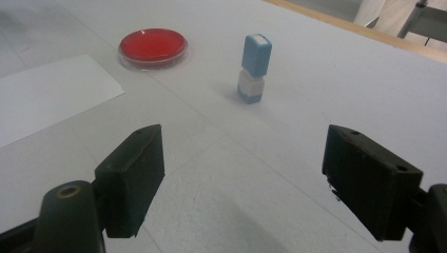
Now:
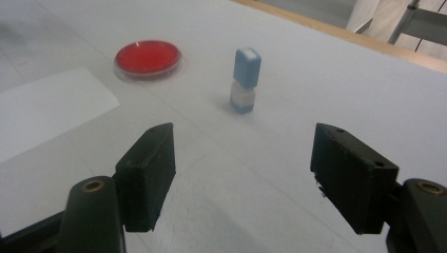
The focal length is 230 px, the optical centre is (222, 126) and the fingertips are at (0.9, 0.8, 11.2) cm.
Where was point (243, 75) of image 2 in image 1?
[253, 63]
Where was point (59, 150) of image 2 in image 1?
[60, 136]
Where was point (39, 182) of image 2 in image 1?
[39, 168]
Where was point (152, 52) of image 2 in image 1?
[157, 40]
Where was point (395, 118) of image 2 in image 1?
[409, 112]
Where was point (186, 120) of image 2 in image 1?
[191, 109]
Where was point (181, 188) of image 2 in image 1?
[187, 177]
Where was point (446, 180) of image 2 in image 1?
out of view
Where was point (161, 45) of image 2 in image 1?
[167, 34]
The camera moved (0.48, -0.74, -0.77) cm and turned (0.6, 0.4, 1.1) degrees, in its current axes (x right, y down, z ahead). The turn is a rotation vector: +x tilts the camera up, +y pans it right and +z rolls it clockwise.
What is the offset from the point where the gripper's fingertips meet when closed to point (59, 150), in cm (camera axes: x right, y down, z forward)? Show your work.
In image 1: (60, 136)
Lens distortion: small
With the camera's turn undone = (60, 136) rotated by (-0.6, -0.4, -1.1) degrees = (58, 142)
Disparity in y = 142 - 150 = -8 px, too small to triangulate
Depth by eye ~ 19.0 cm
Right of the camera ~ -13.6 cm
Down from the camera ~ 1.9 cm
From the fingertips = (right, down, depth) - fingertips = (-13.6, 1.9, 19.0) - (0.9, 0.8, 11.2) = (-14.5, 1.1, 7.8) cm
Would closing now pinch that exact spot? no
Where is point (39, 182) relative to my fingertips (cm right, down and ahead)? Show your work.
In image 1: (39, 168)
Lens distortion: small
With the camera's turn undone = (39, 168) rotated by (-0.6, -0.4, -1.1) degrees = (37, 174)
Disparity in y = 174 - 182 = -8 px, too small to triangulate
Depth by eye ~ 16.9 cm
Right of the camera ~ -13.6 cm
Down from the camera ~ 4.2 cm
From the fingertips = (right, down, depth) - fingertips = (-13.6, 4.2, 16.9) - (0.9, 0.8, 11.2) = (-14.5, 3.4, 5.7) cm
Would closing now pinch that exact spot? no
